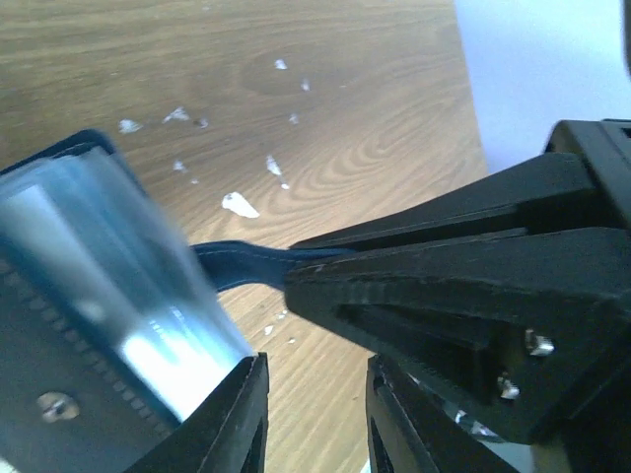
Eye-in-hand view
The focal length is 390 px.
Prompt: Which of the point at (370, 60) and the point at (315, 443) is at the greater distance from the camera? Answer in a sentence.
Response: Of the point at (370, 60) and the point at (315, 443), the more distant from the viewpoint is the point at (370, 60).

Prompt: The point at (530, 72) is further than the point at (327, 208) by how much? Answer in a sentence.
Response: Relative to the point at (327, 208), the point at (530, 72) is further back by 23.1 cm.

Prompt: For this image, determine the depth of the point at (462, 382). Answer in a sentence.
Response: Seen from the camera, the point at (462, 382) lies at a depth of 10.6 cm.

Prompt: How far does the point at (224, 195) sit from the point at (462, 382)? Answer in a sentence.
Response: The straight-line distance between the point at (462, 382) and the point at (224, 195) is 13.6 cm.

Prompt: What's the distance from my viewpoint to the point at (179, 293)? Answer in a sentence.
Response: The range from the camera to the point at (179, 293) is 10.6 cm.

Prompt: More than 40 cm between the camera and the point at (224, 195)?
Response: no

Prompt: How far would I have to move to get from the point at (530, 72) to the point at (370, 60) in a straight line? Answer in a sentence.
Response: The distance from the point at (530, 72) to the point at (370, 60) is 30.3 cm.

